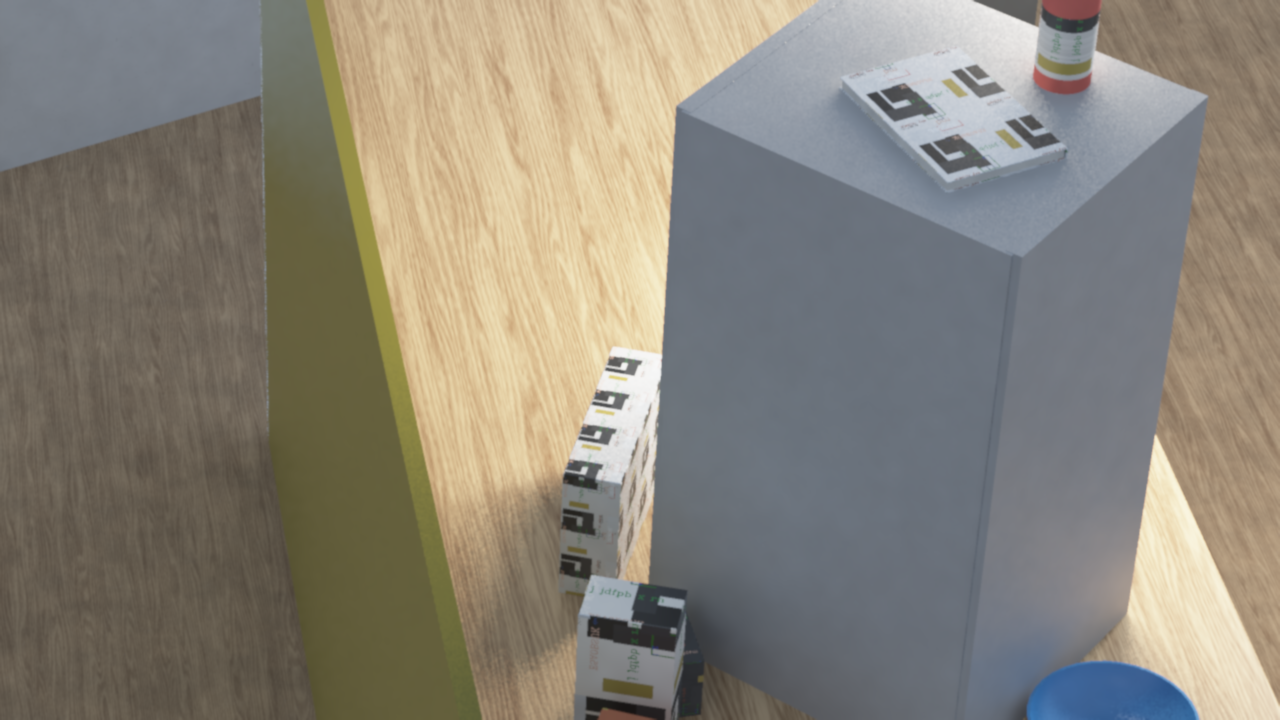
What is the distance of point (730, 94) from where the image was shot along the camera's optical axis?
3.517m

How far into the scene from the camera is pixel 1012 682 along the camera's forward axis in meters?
3.727

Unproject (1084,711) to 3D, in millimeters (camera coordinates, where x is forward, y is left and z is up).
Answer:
(3796, -429, -339)

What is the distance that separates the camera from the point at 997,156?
343.7 cm

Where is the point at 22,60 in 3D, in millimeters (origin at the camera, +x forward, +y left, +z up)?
(5856, 920, 446)

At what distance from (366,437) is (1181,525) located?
0.848 meters

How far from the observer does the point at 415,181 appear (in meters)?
4.467

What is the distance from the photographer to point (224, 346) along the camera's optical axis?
5.626 meters

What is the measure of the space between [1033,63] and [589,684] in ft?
2.328

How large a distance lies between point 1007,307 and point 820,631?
0.477 meters

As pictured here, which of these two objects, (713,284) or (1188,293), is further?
(1188,293)

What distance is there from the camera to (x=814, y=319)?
3.518m

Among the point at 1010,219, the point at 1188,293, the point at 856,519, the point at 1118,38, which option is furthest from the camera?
the point at 1118,38

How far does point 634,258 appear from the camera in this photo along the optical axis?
4366 millimetres

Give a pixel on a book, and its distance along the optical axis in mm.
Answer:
(952, 119), 3480 mm

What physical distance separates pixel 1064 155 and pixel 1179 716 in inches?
24.67

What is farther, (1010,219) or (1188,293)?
(1188,293)

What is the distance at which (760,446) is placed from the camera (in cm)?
364.1
